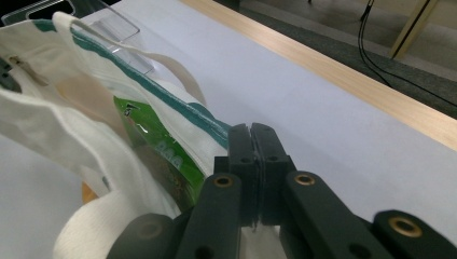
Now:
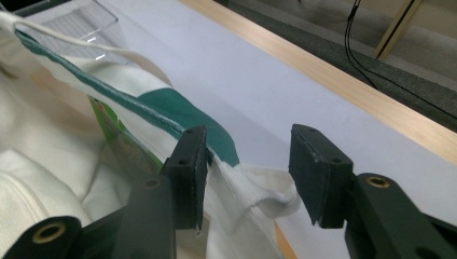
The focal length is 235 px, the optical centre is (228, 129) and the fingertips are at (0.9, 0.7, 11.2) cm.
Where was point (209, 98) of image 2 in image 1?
[231, 103]
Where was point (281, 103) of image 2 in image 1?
[301, 106]
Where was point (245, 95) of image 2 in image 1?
[264, 99]
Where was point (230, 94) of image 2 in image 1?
[250, 98]
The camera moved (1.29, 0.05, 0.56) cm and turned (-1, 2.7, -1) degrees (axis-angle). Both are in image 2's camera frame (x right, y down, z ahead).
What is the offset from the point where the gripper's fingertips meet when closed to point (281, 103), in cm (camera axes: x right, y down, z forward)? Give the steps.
Match in image 1: (301, 106)
Lens distortion: small
With the camera's turn undone = (301, 106) rotated by (1, -2.7, 1) degrees = (290, 103)
Shift in x = 290 - 281 = 9 px, too small to triangulate
Depth by eye ≈ 35.1 cm
Right of the camera = (x - centre x) × depth / focal length = (281 - 228) × 35.1 / 235 = 7.9 cm
Down from the camera = (y - centre y) × depth / focal length = (103 - 129) × 35.1 / 235 = -3.9 cm
From the fingertips = (right, down, depth) - fingertips = (7.9, -3.9, 35.1) - (0.9, 0.7, 11.2) = (7.0, -4.6, 23.9) cm
Would the fingertips close on that exact spot? no
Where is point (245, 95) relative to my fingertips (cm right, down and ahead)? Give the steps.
Match in image 1: (264, 99)
Lens distortion: small
With the camera's turn undone = (264, 99) rotated by (1, -2.7, 1) degrees = (253, 96)
Shift in x = 253 - 245 = 8 px, too small to triangulate
Depth by eye ≈ 36.2 cm
Right of the camera = (x - centre x) × depth / focal length = (245 - 228) × 36.2 / 235 = 2.6 cm
Down from the camera = (y - centre y) × depth / focal length = (95 - 129) × 36.2 / 235 = -5.2 cm
From the fingertips = (right, down, depth) - fingertips = (2.6, -5.2, 36.2) - (0.9, 0.7, 11.2) = (1.7, -5.9, 25.0) cm
Would the fingertips close on that exact spot? no
